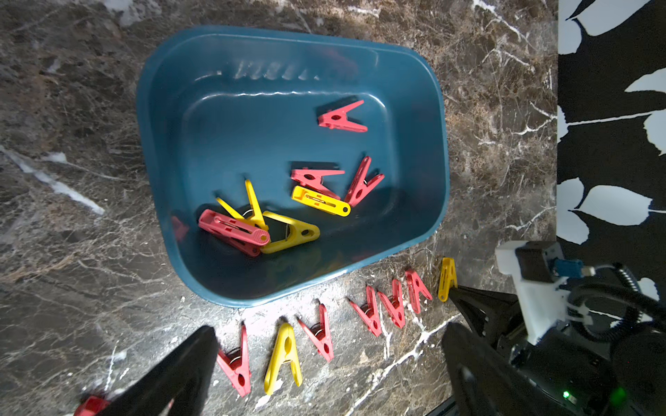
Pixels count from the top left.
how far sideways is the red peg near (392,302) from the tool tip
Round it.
Right: 8 cm.

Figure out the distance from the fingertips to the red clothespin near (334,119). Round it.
20 cm.

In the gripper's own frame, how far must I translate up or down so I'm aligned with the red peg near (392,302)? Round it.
Down: 15 cm.

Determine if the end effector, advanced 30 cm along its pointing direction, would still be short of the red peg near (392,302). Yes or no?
No.

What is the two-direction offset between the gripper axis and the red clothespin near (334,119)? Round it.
Right: 1 cm, up: 5 cm.

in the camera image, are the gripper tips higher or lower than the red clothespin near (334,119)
Lower.

